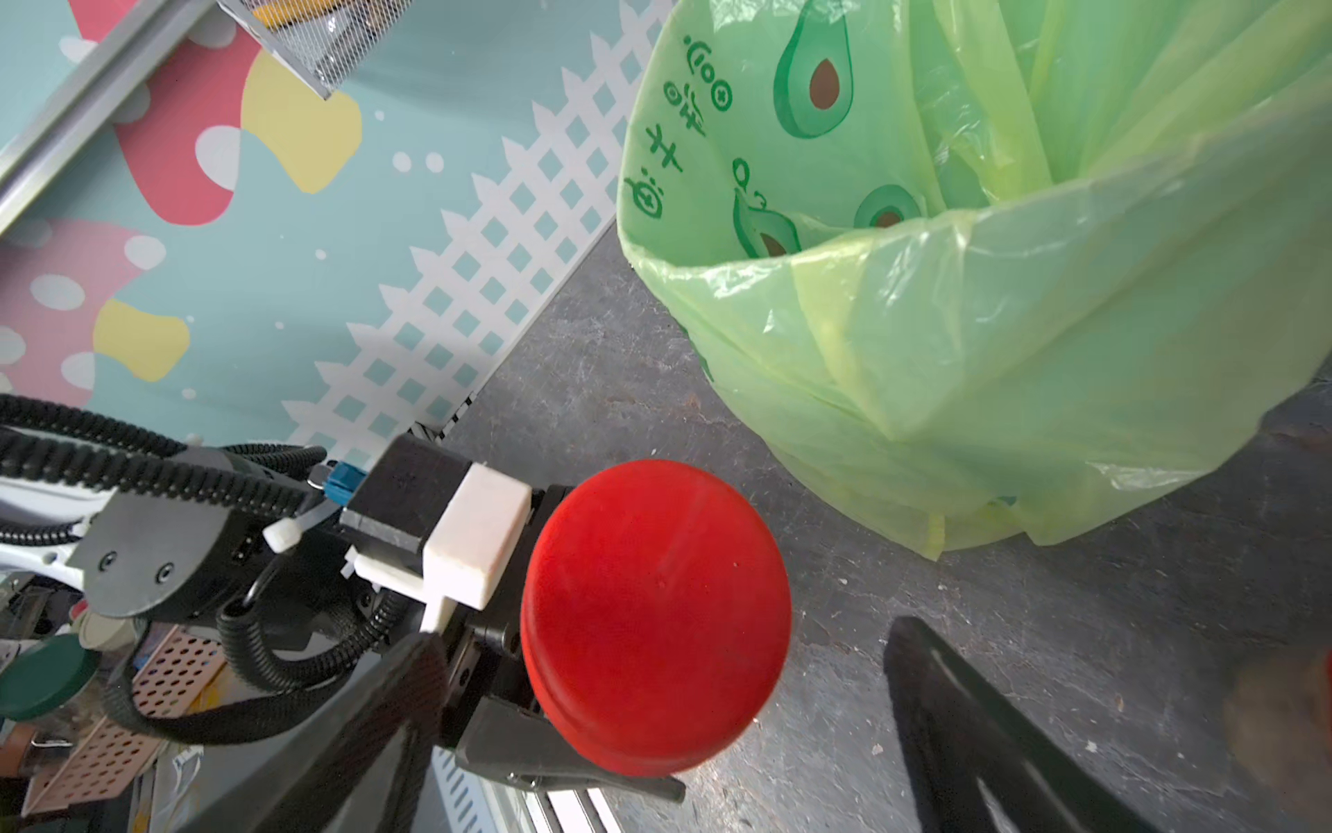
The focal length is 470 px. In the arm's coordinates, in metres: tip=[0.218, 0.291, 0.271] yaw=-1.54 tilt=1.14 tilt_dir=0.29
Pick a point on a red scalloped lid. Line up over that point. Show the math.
Red scalloped lid: at (655, 613)
Going straight down, the gripper lands at: (865, 726)
Offset right in the image ≈ -0.003 m
Offset up in the image ≈ 0.011 m
Image right, in the arm's axes = (cos(yaw), sin(yaw)) = (cos(-1.54), sin(-1.54)) = (0.031, -1.000)
Image up, in the arm's axes = (-sin(yaw), cos(yaw)) = (1.000, 0.031)
Move = offset right * image right + offset up * image up = -0.003 * (0.031, -1.000) + 0.011 * (1.000, 0.031) = (0.011, 0.003) m
Goal = tip + move = (0.218, 0.291) + (0.011, 0.003) = (0.229, 0.294) m
Length of the move = sqrt(0.011^2 + 0.003^2) = 0.011 m
Lined up before the move (within 0.02 m)? 0.011 < 0.02, so yes
